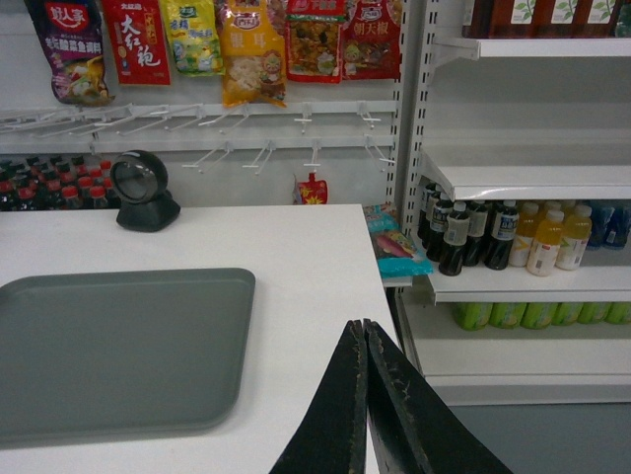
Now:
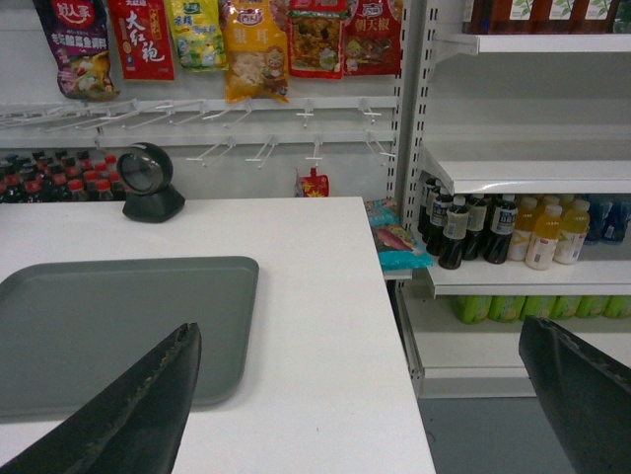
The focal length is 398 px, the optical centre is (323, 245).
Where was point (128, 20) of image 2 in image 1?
[123, 24]
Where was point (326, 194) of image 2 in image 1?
[325, 199]
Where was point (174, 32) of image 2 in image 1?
[169, 36]
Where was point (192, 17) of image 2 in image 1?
[188, 21]
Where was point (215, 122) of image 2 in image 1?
[212, 128]
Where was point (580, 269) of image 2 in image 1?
[582, 275]
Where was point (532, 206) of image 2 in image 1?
[534, 212]
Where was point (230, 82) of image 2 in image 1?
[227, 87]
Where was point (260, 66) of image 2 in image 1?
[257, 71]
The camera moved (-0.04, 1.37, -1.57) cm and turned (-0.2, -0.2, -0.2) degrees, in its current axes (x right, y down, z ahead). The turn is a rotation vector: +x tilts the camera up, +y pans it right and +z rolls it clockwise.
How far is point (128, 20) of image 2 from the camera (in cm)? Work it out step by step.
Same point in image 1: (123, 24)
Lens distortion: small
Corrected for the turn = (123, 24) rotated by (0.2, 0.2, 0.2) degrees = (125, 22)
Parallax in x = 125 - 128 = -3 px, too small to triangulate
Depth ≈ 97.2 cm
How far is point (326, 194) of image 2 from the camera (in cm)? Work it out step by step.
Same point in image 1: (325, 199)
Lens distortion: small
Corrected for the turn = (325, 199) rotated by (0.2, 0.2, 0.2) degrees = (327, 198)
Parallax in y = 198 - 194 = 4 px, too small to triangulate
Depth ≈ 121.5 cm
